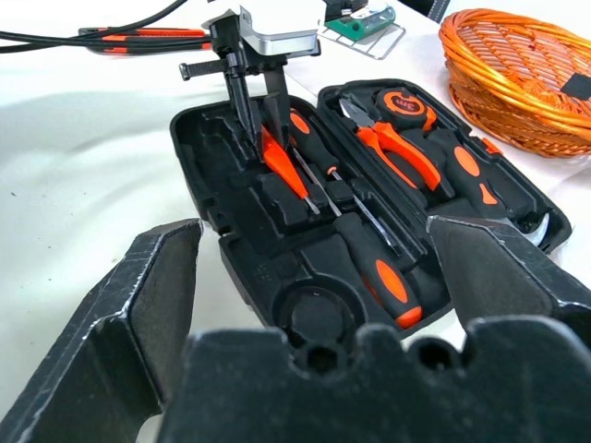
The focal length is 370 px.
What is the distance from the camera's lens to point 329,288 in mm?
230

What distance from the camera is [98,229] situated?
9.70 inches

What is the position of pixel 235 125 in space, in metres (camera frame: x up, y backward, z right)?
(0.079, -0.305, -0.046)

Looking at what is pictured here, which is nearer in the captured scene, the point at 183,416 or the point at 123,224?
the point at 183,416

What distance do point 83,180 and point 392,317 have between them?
0.240 meters

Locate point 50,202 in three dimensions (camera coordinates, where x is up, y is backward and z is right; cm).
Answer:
(1.3, -25.3, -16.9)

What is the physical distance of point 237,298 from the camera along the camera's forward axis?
9.15 inches

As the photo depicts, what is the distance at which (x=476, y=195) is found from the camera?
0.981 feet

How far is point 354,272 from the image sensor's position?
0.237 metres

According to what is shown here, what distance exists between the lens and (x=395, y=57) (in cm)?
50.5

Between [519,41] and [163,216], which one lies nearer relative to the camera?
[163,216]

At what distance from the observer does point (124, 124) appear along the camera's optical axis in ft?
1.041

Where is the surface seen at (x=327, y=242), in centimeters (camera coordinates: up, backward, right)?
(-1.5, -24.9, 2.5)

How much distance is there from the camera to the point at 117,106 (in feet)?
1.084

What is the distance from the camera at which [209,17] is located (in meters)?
0.245

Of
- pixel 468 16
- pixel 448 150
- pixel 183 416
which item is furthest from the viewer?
pixel 468 16

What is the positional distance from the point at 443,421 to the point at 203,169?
26.0 cm

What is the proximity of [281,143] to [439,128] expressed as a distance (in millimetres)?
163

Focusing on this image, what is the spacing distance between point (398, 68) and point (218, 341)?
19.74 inches

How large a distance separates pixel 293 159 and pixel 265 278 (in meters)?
0.119

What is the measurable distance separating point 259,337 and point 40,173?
280mm

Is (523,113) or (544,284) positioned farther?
(523,113)

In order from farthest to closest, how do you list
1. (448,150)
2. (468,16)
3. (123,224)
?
1. (468,16)
2. (448,150)
3. (123,224)
